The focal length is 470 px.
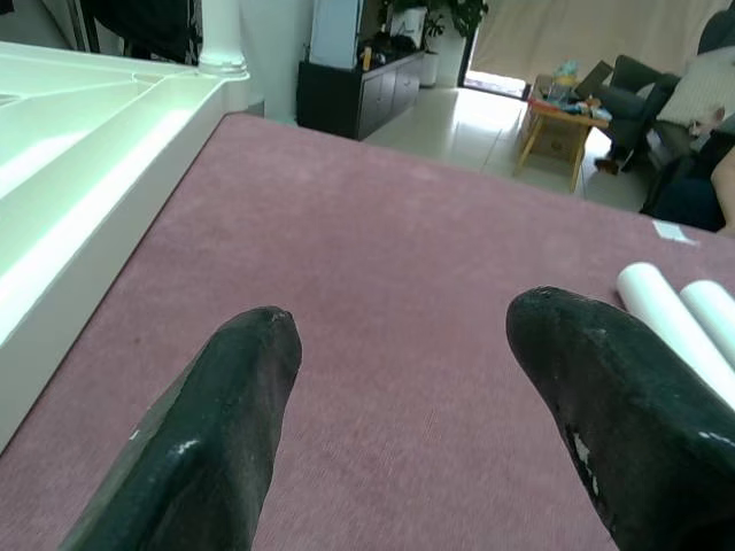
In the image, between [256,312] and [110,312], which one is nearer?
[256,312]

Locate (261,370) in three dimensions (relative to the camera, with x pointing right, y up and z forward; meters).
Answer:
(-0.017, -0.016, 0.075)

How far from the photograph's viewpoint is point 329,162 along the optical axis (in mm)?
504

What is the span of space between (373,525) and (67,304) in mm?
176

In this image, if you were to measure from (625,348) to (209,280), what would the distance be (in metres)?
0.271

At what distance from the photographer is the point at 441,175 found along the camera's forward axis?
0.517 m

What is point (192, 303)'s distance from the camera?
280 mm

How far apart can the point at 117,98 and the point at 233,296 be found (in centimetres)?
33.0

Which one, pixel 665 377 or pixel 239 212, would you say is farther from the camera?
pixel 239 212

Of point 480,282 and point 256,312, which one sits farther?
point 480,282

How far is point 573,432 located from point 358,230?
31.9cm

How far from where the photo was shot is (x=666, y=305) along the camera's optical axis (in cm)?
30.2

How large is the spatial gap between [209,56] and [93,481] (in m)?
0.526

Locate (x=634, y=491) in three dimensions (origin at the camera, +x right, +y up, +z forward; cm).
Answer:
(3.6, -3.0, 6.3)

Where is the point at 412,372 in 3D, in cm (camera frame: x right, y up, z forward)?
(2.5, -5.7, 25.8)

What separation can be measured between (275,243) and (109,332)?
5.25 inches

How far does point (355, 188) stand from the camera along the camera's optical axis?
45.7 centimetres

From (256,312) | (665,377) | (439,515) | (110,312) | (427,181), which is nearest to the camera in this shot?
(665,377)

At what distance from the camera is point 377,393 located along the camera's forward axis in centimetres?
24.1

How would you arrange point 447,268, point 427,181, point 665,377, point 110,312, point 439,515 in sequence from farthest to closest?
point 427,181 > point 447,268 > point 110,312 > point 439,515 > point 665,377

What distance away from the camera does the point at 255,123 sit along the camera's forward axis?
0.582 metres

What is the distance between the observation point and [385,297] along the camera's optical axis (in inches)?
12.37

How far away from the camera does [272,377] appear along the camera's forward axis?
8.2 centimetres
